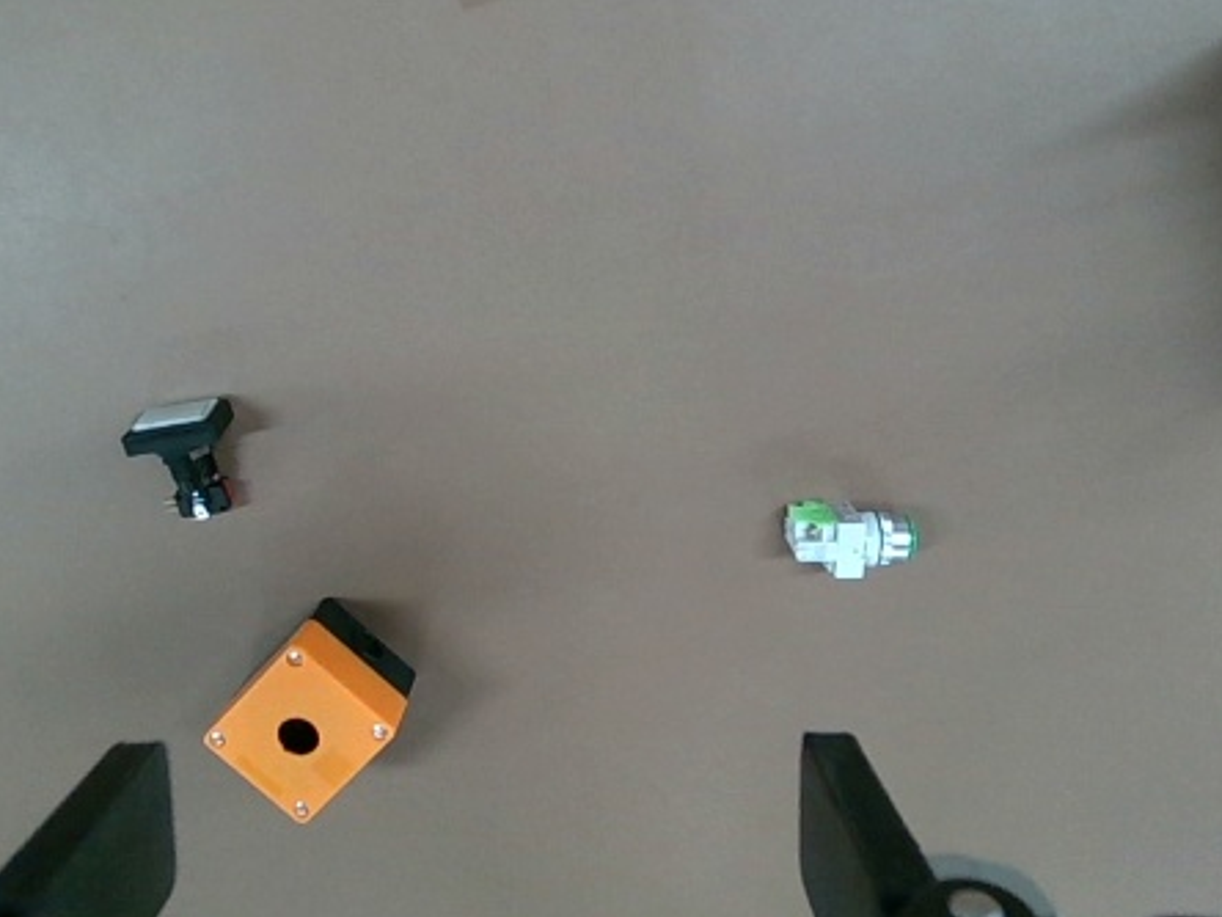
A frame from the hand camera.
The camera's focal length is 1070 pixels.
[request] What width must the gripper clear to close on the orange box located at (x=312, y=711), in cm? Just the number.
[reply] 9.4
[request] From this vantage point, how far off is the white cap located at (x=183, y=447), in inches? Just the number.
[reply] 21.7
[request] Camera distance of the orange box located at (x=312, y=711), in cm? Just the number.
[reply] 54.2
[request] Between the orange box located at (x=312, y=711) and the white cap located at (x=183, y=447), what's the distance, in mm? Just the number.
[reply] 151
